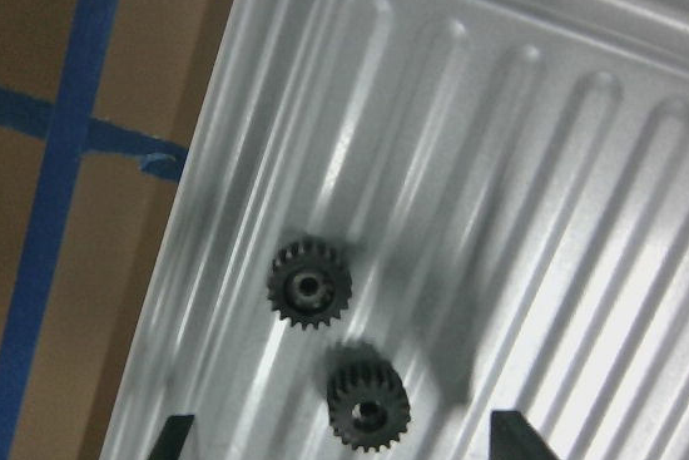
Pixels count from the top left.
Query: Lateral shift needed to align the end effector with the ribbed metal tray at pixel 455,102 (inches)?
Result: right by 1.0 inches
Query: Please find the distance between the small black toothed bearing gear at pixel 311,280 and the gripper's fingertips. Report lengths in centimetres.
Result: 4.9 centimetres
